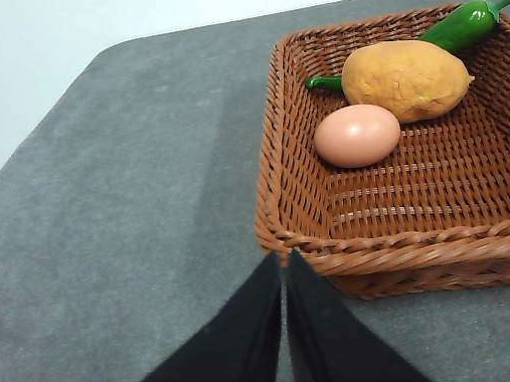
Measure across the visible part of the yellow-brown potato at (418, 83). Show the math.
Real size ≈ 8.7 cm
Edge pixels: (349, 57), (460, 99)
Size in the image = sqrt((460 - 349)^2 + (99 - 57)^2) = 119 px
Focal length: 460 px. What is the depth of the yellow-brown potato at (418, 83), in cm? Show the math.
Depth = focal length * real size / size in the image = 460 * 8.7 / 119 = 33.6 cm
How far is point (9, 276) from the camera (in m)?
0.309
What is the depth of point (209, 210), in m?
0.330
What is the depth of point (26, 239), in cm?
34.0
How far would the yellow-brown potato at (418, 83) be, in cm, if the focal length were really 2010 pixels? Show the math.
Depth = focal length * real size / size in the image = 2010 * 8.7 / 119 = 146.9 cm
